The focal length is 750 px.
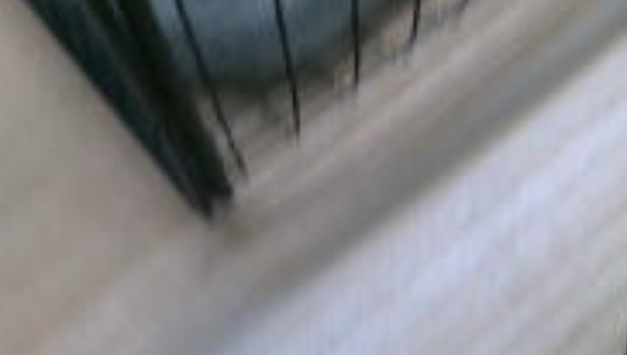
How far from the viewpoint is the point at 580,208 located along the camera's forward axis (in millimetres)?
144

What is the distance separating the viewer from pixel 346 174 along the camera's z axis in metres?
0.15

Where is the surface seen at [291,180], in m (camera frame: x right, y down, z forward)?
(-0.005, 0.001, 0.150)

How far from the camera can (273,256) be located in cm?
14.3

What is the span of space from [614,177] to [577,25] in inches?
1.33

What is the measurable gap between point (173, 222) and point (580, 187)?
7.7cm

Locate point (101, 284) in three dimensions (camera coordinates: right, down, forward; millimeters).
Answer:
(-42, 21, 143)

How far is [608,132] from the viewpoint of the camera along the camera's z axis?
0.15 meters

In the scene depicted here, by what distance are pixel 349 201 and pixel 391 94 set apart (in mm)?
25

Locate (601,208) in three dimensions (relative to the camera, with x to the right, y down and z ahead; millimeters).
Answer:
(51, 6, 143)

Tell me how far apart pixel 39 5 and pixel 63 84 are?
1.9cm

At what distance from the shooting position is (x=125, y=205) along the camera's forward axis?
150 millimetres

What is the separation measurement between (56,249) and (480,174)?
85 mm

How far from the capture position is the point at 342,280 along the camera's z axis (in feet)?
0.46

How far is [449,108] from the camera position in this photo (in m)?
0.15

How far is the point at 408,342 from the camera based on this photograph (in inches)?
5.32

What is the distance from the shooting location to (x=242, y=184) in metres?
0.15
